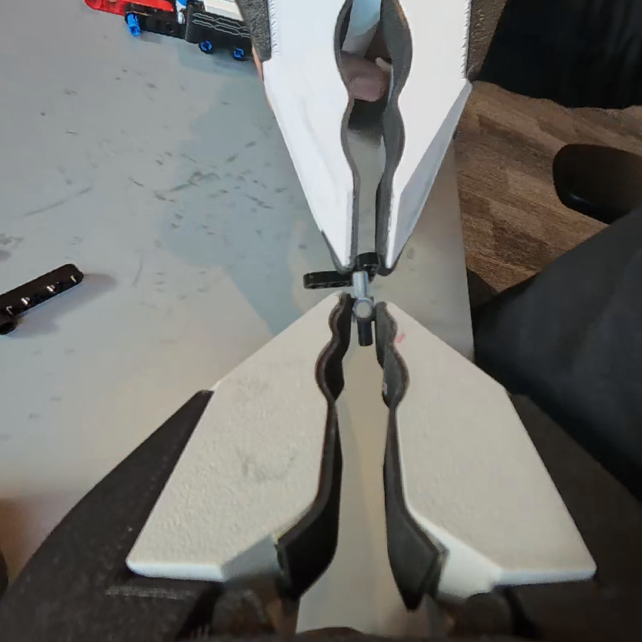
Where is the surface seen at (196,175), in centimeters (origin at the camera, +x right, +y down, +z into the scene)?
(-5.0, -6.1, 21.2)

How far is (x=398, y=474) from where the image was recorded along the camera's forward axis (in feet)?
0.248

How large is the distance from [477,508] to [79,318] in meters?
0.143

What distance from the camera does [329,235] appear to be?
150mm

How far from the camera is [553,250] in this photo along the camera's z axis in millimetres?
1442

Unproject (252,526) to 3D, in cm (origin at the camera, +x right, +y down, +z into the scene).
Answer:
(-0.9, 3.1, 6.9)

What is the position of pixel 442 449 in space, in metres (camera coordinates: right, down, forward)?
(0.022, 0.023, 0.079)

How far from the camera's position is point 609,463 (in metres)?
0.143

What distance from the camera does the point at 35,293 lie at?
0.519 ft

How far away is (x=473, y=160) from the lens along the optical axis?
1536 mm

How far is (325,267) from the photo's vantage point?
209mm

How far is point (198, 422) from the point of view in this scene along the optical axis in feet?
0.293

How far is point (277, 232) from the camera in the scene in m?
0.211
